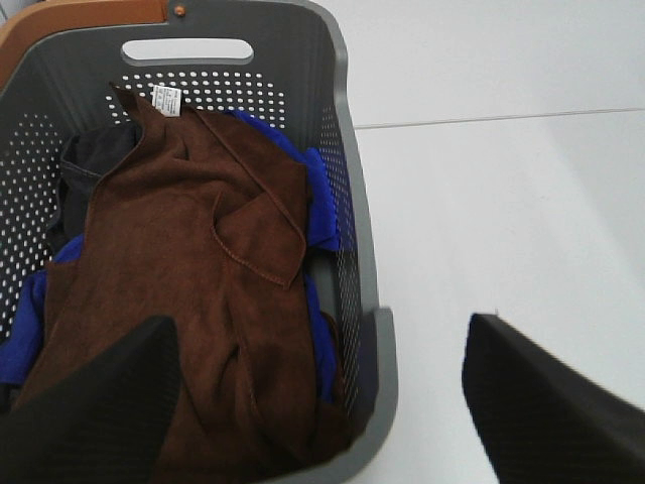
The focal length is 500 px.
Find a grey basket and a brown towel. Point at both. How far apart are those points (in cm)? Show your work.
Grey basket: at (56, 96), depth ~ 45.4 cm
Brown towel: at (196, 241), depth ~ 39.1 cm
Gap in the image plane ~ 19.0 cm
Depth gap = 45.4 - 39.1 = 6.3 cm
Total distance = sqrt(gap in the image plane**2 + depth gap**2) = sqrt(19.0**2 + 6.3**2) = 20.0 cm
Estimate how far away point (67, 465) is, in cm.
6.9
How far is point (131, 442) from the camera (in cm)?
9.3
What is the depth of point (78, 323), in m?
0.35
